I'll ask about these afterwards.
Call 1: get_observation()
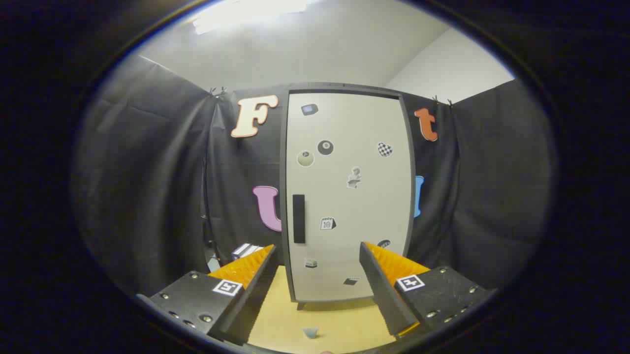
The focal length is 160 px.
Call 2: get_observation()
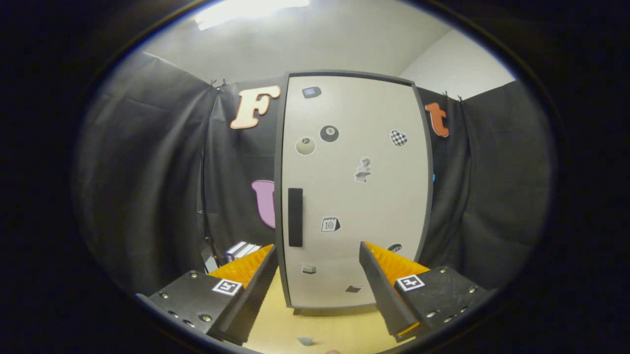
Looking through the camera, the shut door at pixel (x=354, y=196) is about 0.33 m away.
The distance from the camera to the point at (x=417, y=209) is 0.33 m.
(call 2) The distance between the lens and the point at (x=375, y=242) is 0.33 m.
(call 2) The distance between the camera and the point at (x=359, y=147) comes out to 0.33 m.
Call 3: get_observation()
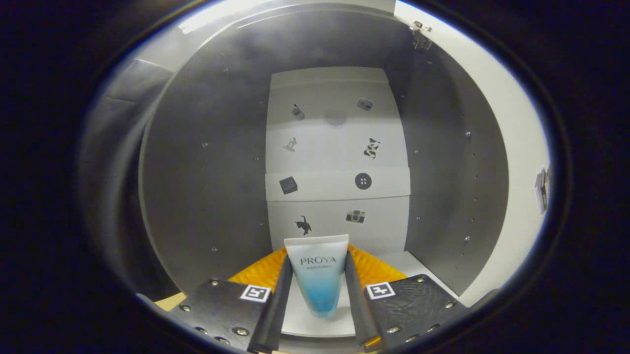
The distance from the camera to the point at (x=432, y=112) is 0.23 m.
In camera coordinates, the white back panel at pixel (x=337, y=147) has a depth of 0.39 m.
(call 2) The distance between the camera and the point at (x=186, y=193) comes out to 0.72 m.
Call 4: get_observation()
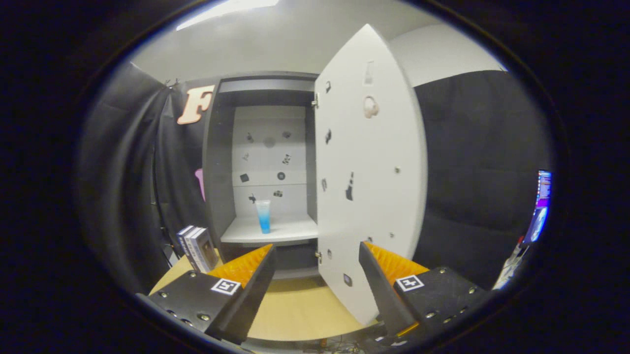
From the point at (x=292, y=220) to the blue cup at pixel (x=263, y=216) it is 0.21 m.
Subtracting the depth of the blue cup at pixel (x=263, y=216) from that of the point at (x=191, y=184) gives 0.26 m.
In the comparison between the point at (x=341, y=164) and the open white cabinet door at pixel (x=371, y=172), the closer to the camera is the open white cabinet door at pixel (x=371, y=172).
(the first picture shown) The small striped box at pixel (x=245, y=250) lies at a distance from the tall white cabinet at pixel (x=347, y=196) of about 0.56 m.
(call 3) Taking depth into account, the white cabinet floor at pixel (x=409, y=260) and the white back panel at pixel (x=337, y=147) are 0.37 m apart.
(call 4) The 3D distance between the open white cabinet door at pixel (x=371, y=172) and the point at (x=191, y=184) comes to 1.02 m.
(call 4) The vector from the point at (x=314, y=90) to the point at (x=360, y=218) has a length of 0.53 m.
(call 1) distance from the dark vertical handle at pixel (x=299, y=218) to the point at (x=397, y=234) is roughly 0.28 m
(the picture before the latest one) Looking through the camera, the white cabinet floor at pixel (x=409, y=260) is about 0.30 m away.
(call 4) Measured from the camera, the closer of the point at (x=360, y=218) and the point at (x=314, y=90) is the point at (x=360, y=218).
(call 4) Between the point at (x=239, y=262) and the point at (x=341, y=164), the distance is 0.32 m.
